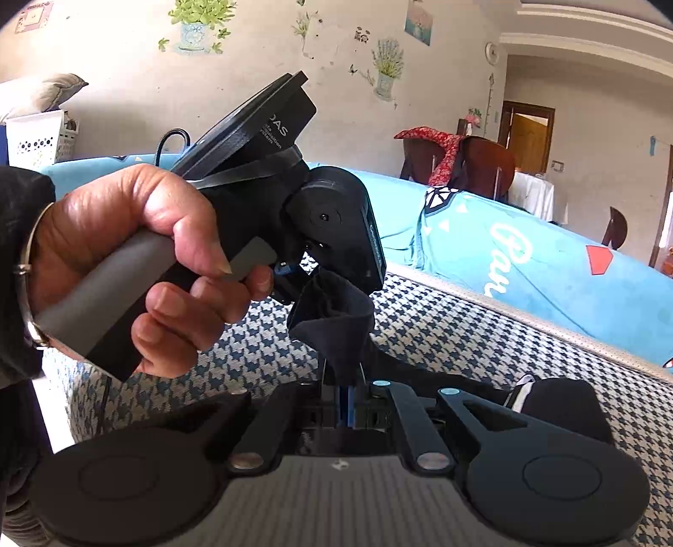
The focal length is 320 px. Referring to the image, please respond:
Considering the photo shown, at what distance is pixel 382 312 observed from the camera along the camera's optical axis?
0.40 m

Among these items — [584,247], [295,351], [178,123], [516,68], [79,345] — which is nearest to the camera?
[79,345]

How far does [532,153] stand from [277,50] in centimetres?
369.3

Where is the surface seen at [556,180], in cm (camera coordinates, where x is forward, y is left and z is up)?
(323.4, -281.0, 124.6)

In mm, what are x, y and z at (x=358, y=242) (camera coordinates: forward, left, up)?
(169, -12, 16)

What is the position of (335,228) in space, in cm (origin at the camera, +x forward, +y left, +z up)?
(16.5, 0.0, 2.3)

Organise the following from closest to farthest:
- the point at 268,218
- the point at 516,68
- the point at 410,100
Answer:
the point at 268,218
the point at 410,100
the point at 516,68

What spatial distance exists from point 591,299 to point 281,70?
1598 millimetres

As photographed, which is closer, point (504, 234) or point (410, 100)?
point (504, 234)

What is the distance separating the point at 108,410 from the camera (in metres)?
0.18

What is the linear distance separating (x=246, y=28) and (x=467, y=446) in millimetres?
1710

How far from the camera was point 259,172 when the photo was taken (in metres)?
0.14

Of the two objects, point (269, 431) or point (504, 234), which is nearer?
point (269, 431)

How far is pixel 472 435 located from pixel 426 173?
6.195 feet

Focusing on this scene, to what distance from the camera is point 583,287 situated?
0.40 meters

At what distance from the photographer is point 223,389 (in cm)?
23.5

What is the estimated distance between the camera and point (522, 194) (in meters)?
1.67

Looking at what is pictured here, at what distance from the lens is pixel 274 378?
26.2 centimetres

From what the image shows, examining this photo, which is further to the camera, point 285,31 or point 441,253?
point 285,31

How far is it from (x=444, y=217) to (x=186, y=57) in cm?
133.0

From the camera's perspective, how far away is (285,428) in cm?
6.8

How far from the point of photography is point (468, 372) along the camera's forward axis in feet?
0.99

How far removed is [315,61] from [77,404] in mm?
1787
